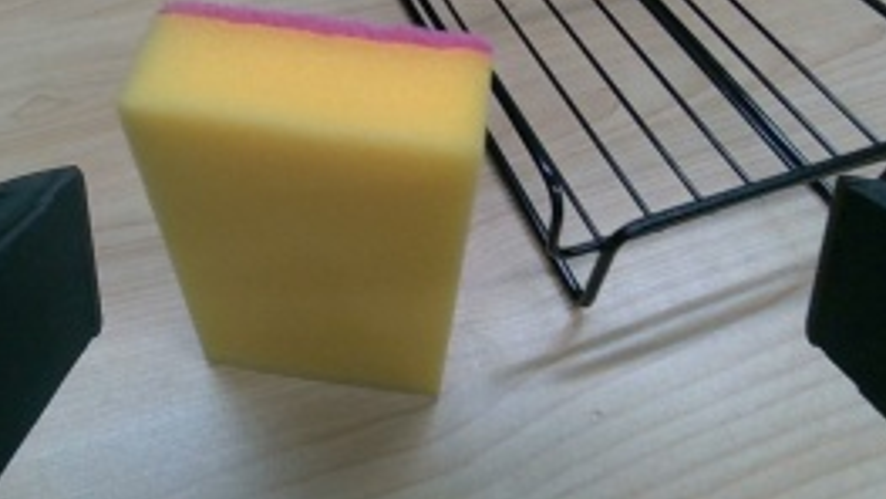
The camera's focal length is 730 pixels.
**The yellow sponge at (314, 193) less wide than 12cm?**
Yes

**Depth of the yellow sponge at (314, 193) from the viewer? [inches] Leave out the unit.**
5.7

